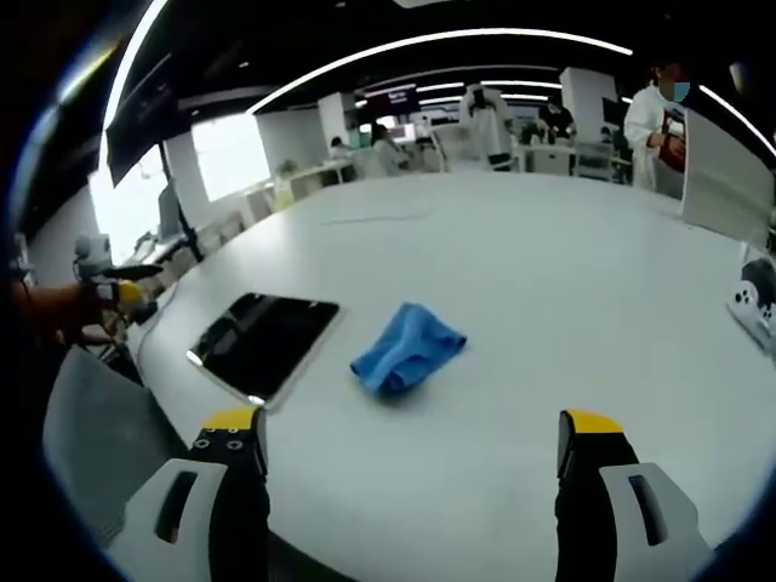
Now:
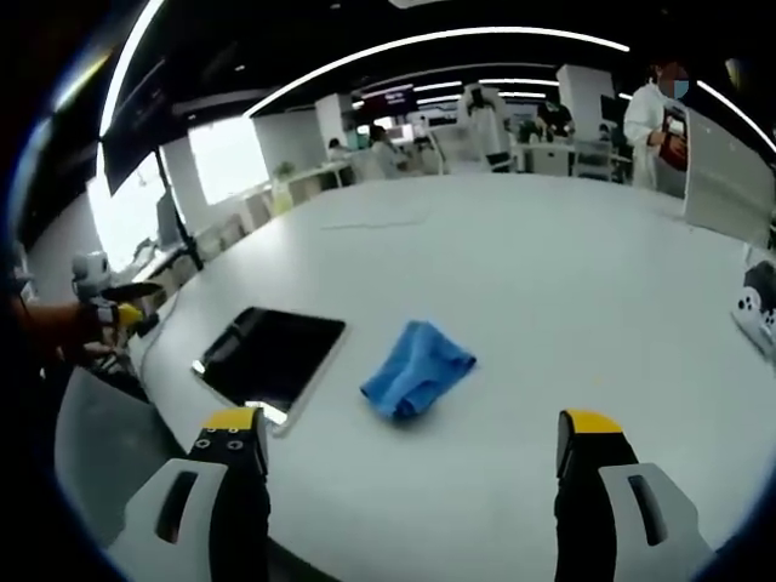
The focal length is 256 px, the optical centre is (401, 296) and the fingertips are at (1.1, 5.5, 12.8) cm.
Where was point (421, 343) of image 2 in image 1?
[413, 323]
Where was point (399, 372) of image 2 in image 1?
[389, 349]
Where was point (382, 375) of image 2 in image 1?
[373, 352]
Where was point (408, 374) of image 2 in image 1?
[398, 349]
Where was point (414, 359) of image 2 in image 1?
[405, 337]
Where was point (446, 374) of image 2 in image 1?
[437, 351]
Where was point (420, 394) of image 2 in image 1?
[409, 368]
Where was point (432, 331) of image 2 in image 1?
[425, 313]
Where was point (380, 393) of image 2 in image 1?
[369, 369]
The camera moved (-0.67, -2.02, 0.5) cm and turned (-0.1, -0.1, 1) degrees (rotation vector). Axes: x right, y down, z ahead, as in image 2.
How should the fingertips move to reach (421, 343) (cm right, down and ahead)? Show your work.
Match in image 1: (413, 323)
Lens distortion: small
Without the rotation = (413, 323) rotated by (0.1, 0.1, -1) degrees = (414, 322)
Shift in y = 322 - 343 = -21 px
Pixels from centre = 322 - 296 = 26 px
Depth = (focal length * move down - pixels from centre * move ahead) / shift = (256 * (-2.02) - 26 * 0.5) / (-21) = (-517.12 - 13) / (-21) = -530.12 / (-21) = 25.2 cm
Right of the camera = (x - centre x) * depth / focal length = (421 - 401) * 25.2 / 256 = 2.0 cm
Down from the camera = (y - centre y) * depth / focal length = (343 - 296) * 25.2 / 256 = 4.6 cm
From the fingertips = (right, down, depth) - fingertips = (2.0, 4.6, 25.2) - (1.1, 5.5, 12.8) = (0.9, -0.9, 12.4) cm
Between the fingers? no
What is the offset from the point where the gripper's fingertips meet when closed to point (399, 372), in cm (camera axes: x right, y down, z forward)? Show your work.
Match in image 1: (389, 349)
Lens distortion: too large to triangulate
Depth by eye: about 21.8 cm
Right of the camera: about -0.2 cm
Down from the camera: about 6.7 cm
From the fingertips = (right, down, depth) - fingertips = (-0.2, 6.7, 21.8) - (1.1, 5.5, 12.8) = (-1.3, 1.2, 9.0) cm
Between the fingers? no
